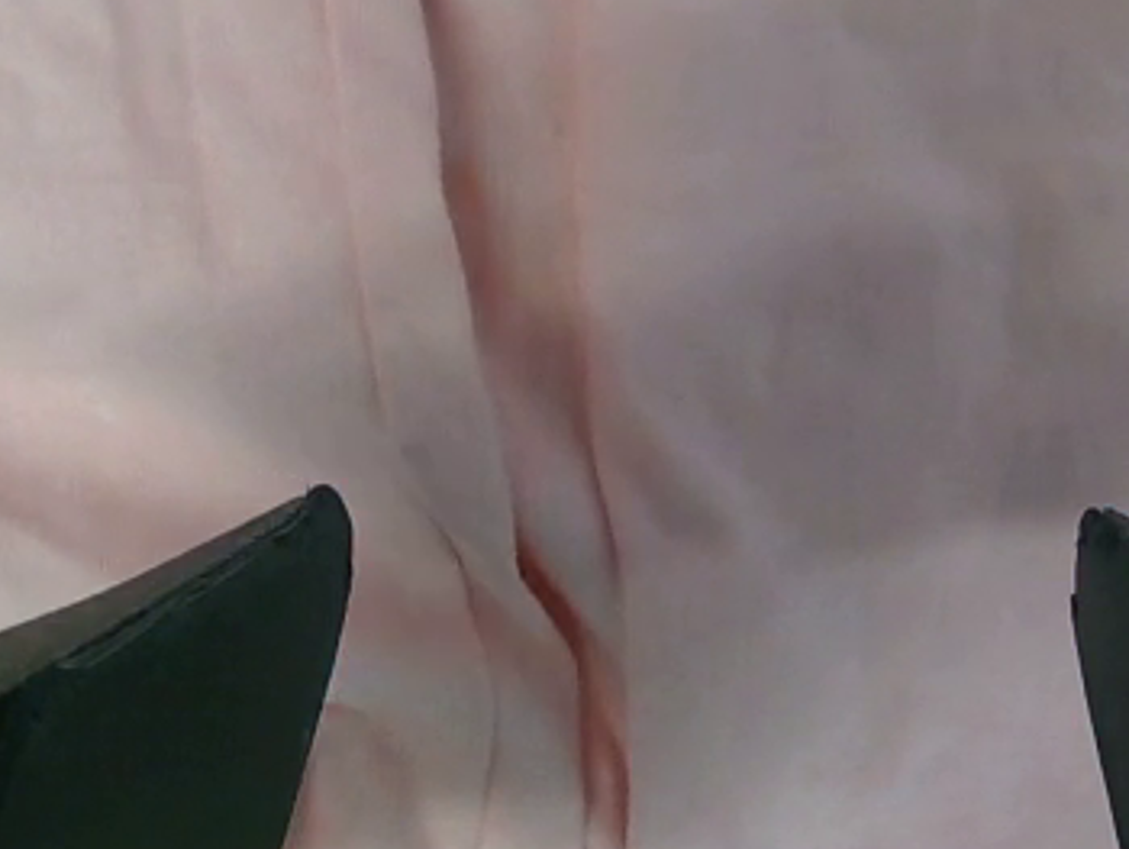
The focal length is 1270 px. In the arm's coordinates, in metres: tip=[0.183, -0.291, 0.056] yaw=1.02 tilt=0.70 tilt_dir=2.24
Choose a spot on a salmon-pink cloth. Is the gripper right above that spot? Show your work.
Salmon-pink cloth: pixel (585, 82)
Going straight down, the gripper lands at: (640, 435)
Gap right in the picture ~ -0.008 m
Gap up in the picture ~ 0.051 m
Picture right, in the arm's axes = (cos(yaw), sin(yaw)) = (cos(1.02), sin(1.02)) = (0.523, 0.852)
Picture up, in the arm's axes = (-sin(yaw), cos(yaw)) = (-0.852, 0.523)
Move = gap right * picture right + gap up * picture up = -0.008 * (0.523, 0.852) + 0.051 * (-0.852, 0.523) = (-0.048, 0.020) m
Target = tip + move = (0.183, -0.291) + (-0.048, 0.020) = (0.135, -0.271) m
Distance to move = sqrt((-0.048)**2 + 0.020**2) = 0.052 m
Lined up (within 0.02 m)? 0.052 >= 0.02, so no
